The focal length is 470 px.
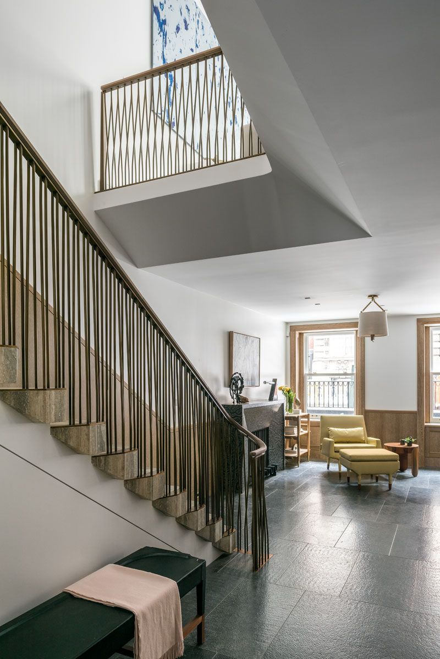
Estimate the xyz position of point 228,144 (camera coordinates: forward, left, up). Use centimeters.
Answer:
(747, -14, 295)

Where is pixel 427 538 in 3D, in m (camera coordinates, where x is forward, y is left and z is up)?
(4.62, -2.04, -2.07)

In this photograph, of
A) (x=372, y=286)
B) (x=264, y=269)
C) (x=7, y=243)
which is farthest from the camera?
(x=372, y=286)

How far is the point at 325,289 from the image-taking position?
20.4ft

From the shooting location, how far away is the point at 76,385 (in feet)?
12.6

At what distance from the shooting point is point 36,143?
12.1 ft

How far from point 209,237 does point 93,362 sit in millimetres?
1482

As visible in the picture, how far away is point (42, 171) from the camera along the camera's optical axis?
8.16 ft

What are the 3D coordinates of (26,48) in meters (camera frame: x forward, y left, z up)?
(3.60, 1.49, 2.16)

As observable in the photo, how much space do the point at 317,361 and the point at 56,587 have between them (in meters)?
7.55

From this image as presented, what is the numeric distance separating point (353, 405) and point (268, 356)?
2060 millimetres

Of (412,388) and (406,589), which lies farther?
(412,388)

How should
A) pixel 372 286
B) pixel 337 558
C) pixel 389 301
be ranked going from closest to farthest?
1. pixel 337 558
2. pixel 372 286
3. pixel 389 301

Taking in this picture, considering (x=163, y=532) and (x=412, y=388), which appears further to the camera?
(x=412, y=388)

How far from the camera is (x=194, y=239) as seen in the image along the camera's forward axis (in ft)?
13.8

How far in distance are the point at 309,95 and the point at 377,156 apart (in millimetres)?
635

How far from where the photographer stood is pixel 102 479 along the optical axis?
2.99 m

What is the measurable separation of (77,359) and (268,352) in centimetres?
522

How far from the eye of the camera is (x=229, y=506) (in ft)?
13.9

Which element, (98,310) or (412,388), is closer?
(98,310)

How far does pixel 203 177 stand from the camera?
11.9ft

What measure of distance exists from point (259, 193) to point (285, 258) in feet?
3.75

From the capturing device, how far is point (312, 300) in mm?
7156
